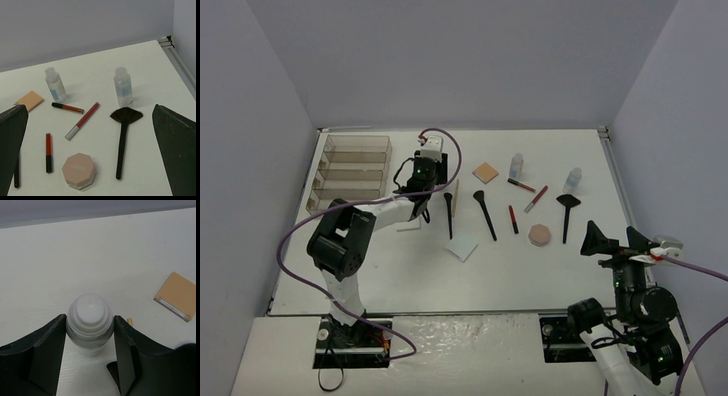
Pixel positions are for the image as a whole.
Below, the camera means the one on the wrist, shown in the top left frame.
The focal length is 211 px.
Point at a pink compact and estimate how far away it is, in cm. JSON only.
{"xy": [78, 170], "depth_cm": 41.7}
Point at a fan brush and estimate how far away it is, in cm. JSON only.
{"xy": [123, 136], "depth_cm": 47.6}
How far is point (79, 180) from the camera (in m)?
0.40
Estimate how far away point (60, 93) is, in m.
0.59
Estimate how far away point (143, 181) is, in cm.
40.1
